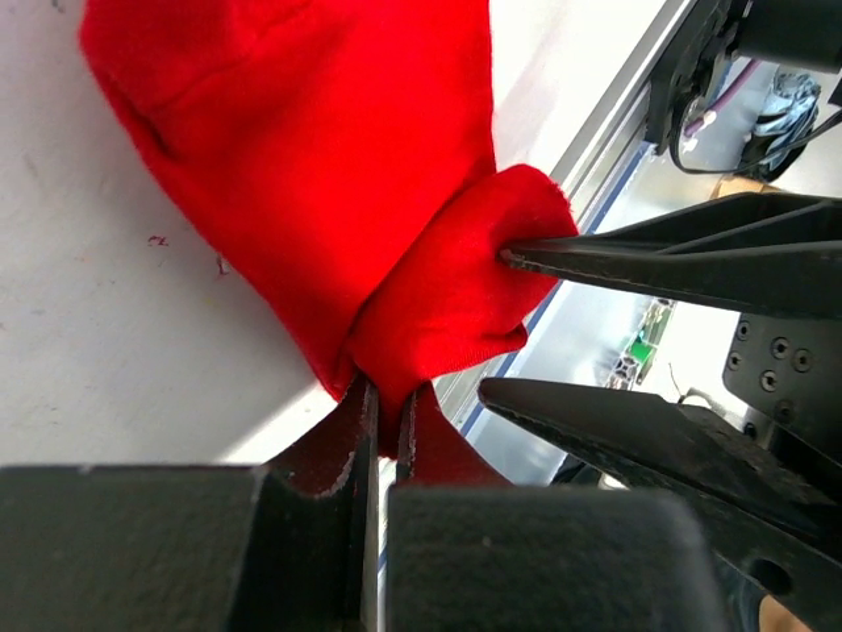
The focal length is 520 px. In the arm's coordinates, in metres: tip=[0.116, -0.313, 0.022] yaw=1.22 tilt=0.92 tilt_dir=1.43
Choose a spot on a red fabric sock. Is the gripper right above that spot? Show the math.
Red fabric sock: at (313, 131)
Going straight down, the gripper lands at: (352, 352)
Offset right in the image ≈ -0.011 m
Offset up in the image ≈ 0.075 m
Image right, in the arm's axes = (cos(yaw), sin(yaw)) = (cos(1.22), sin(1.22)) = (0.344, 0.939)
Image up, in the arm's axes = (-sin(yaw), cos(yaw)) = (-0.939, 0.344)
Move = offset right × image right + offset up × image up = -0.011 × (0.344, 0.939) + 0.075 × (-0.939, 0.344) = (-0.074, 0.015) m
Target = tip + move = (0.116, -0.313) + (-0.074, 0.015) = (0.042, -0.298) m
Distance to move = √((-0.074)² + 0.015²) = 0.076 m
Lined up (within 0.02 m)? 0.076 ≥ 0.02, so no
